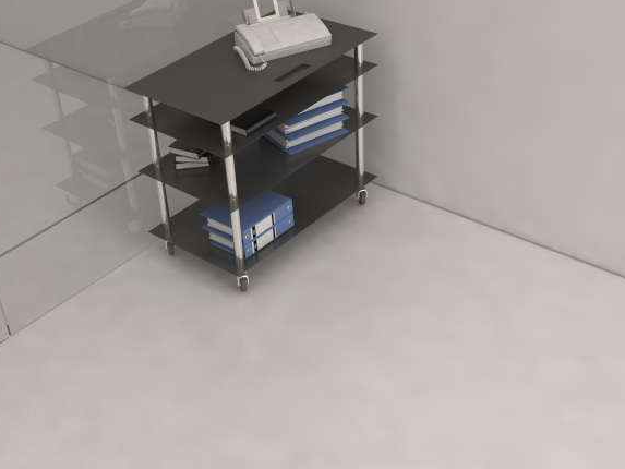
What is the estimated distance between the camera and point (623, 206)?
4048 millimetres

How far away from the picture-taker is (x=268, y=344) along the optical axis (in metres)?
3.93

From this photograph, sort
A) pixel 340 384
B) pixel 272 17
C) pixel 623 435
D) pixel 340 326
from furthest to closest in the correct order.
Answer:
pixel 272 17
pixel 340 326
pixel 340 384
pixel 623 435

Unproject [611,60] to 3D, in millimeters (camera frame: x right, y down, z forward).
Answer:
(1114, -649, 3782)

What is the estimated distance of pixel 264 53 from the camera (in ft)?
13.4

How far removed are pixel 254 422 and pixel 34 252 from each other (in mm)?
1206

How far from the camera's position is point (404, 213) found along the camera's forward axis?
4.67 metres

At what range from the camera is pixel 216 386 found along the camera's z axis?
3.73m

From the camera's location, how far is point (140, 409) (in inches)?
143

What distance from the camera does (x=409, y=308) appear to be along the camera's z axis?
13.4 feet

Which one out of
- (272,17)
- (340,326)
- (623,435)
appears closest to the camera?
(623,435)

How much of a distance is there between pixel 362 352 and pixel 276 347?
0.35 metres

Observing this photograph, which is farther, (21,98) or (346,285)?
(346,285)

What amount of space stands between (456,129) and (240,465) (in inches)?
73.4

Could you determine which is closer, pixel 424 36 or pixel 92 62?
pixel 92 62

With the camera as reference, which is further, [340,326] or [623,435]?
[340,326]

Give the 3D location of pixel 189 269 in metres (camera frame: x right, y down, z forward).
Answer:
(-0.56, 0.16, 4.36)

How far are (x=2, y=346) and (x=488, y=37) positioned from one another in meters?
2.39

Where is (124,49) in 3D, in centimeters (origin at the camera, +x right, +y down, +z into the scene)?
(-78, -76, 399)

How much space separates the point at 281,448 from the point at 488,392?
0.81m

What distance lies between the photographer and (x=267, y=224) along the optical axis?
4.21 meters

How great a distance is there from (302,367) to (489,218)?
1261mm

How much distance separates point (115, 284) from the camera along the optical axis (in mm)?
4298
